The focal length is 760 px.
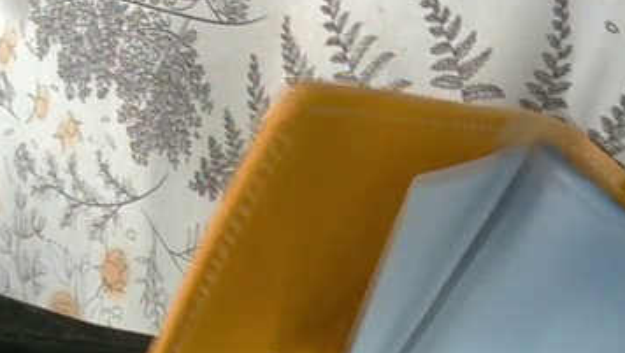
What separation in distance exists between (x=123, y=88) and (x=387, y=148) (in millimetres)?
193

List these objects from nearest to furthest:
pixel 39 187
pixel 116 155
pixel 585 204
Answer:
pixel 585 204
pixel 116 155
pixel 39 187

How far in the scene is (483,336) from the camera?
0.177 m

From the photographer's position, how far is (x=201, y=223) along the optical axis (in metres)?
0.267

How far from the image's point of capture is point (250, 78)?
9.77 inches

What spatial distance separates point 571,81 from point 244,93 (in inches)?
4.41

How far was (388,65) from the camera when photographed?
20.8 cm

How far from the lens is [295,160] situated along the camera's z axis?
0.124 meters

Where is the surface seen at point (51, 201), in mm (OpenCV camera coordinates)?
(-118, 12, 346)

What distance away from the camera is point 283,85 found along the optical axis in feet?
0.779

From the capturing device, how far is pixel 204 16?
0.870 feet

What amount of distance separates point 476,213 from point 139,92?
16.4 centimetres

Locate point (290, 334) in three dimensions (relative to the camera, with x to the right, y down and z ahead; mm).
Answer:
(-4, 30, 143)

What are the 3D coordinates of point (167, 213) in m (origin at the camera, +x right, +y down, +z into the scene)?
(-0.053, 0.014, 0.281)

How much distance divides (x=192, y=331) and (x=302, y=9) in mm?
124

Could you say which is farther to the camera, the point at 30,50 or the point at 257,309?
the point at 30,50

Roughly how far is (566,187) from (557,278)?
0.78 inches

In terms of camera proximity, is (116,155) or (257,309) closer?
(257,309)

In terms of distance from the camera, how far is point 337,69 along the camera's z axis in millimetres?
221

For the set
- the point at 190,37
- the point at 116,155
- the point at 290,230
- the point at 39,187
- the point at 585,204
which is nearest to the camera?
the point at 290,230

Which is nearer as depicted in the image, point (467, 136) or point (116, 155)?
point (467, 136)

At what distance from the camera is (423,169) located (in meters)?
0.138

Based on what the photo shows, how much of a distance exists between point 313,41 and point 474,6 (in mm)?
55
